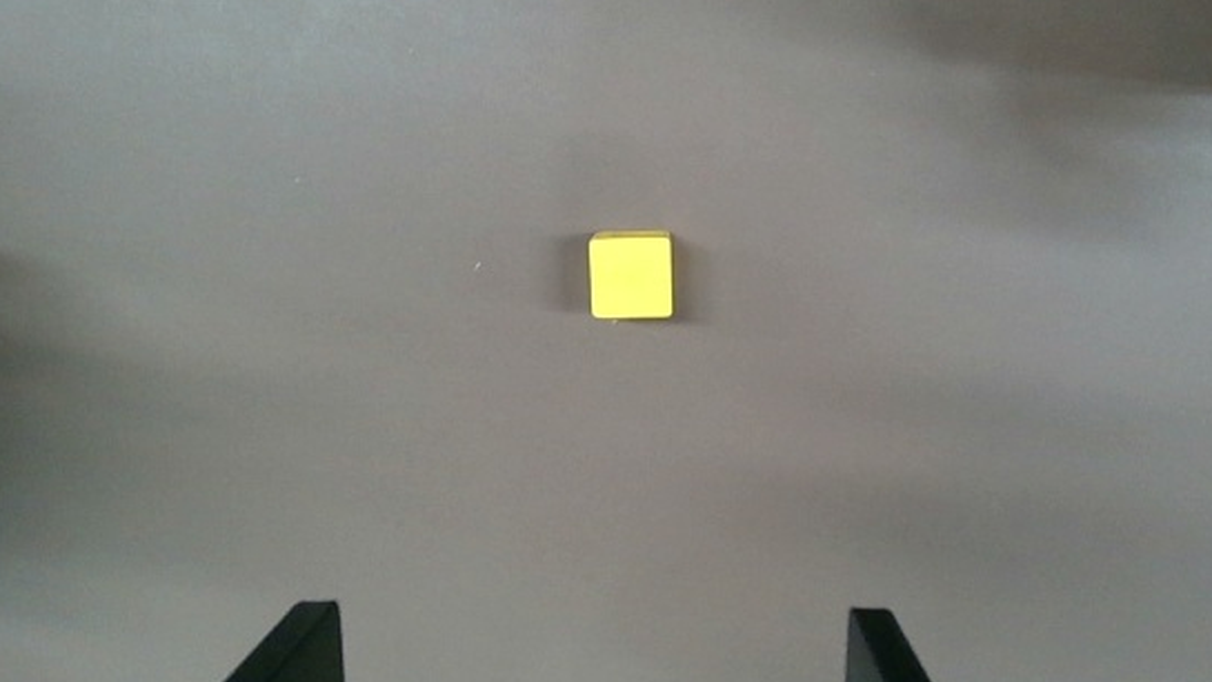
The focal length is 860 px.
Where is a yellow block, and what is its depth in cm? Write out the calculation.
Position in the image: (632, 263)
Endpoints: (631, 232), (631, 318)
Apparent size = 318 - 232 = 86 px
True size ≈ 5.3 cm
Depth = focal length * true size / apparent size = 860 * 5.3 / 86 = 53.0 cm
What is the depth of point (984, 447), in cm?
59.6
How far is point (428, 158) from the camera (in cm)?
56.4
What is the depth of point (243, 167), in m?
0.57
